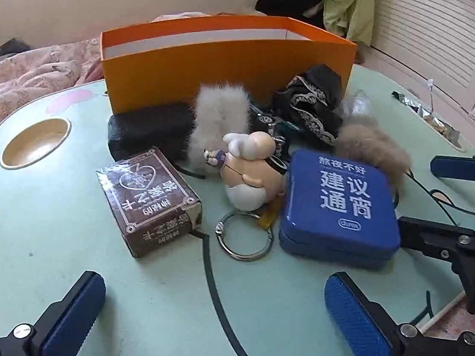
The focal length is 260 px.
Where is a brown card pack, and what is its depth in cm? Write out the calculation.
Pixel: (154, 207)
Opposite edges: (114, 215), (188, 185)
Apparent span = √((188 - 114)² + (215 - 185)²) = 80 px
Physical span ≈ 3.9 cm
Distance = focal length × physical span / apparent span = 260 × 3.9 / 80 = 12.7 cm
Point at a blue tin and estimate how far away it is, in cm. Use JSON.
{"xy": [338, 215], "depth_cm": 11.5}
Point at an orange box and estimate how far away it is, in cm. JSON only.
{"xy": [159, 62], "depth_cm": 15.9}
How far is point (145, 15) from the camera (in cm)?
108.6
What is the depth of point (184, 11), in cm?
112.3
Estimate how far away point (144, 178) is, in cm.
13.2
